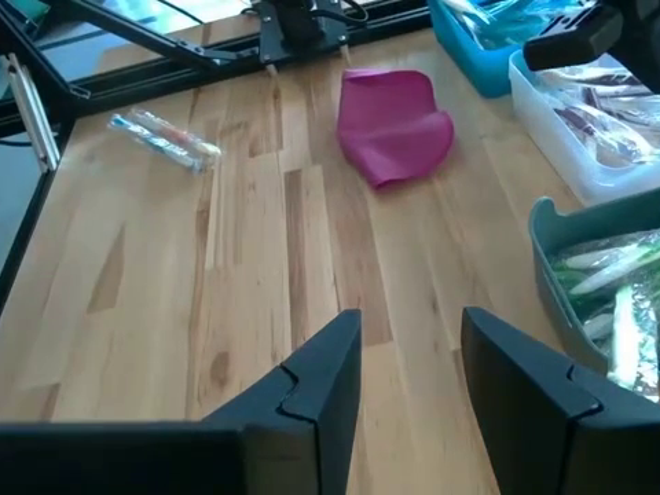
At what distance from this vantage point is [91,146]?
0.65 meters

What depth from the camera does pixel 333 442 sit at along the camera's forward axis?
0.224 ft

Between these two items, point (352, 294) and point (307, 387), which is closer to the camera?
point (307, 387)

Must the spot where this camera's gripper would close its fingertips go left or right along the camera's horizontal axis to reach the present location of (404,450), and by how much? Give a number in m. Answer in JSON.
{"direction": "right", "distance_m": 0.033}

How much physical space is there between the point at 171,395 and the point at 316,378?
1.206ft

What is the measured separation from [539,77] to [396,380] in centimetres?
33.5

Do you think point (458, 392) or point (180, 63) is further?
point (180, 63)

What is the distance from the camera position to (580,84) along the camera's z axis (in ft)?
1.34

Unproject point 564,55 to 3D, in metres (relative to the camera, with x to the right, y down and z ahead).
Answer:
(0.151, -0.124, 0.273)

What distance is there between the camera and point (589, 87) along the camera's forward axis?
40.3 centimetres

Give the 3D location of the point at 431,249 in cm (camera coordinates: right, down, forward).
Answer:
(9.5, 0.2, 41.0)

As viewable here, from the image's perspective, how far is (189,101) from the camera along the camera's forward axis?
0.66 m

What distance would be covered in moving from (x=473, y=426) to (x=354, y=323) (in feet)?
0.88

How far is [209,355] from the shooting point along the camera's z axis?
40.8cm

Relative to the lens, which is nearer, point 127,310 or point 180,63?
point 127,310

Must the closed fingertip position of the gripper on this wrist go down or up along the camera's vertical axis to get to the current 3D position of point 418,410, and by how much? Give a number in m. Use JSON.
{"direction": "down", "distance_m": 0.105}

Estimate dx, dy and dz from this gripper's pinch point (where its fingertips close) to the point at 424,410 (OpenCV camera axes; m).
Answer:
(0.050, 0.105, 0.224)

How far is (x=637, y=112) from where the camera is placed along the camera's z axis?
37.9cm

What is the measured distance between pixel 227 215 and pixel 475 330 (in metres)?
0.44

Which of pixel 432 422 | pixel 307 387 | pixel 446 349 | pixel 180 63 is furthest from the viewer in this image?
pixel 180 63

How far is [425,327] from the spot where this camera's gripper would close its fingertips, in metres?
0.27

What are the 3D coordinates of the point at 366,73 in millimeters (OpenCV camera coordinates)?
(44, -202, 516)

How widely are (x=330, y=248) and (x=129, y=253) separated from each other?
0.23 metres

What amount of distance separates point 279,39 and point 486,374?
2.142 feet

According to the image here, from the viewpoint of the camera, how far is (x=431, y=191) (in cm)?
44.9

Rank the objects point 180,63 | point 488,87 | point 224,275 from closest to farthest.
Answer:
point 224,275
point 488,87
point 180,63

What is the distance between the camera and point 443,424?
32.2 cm
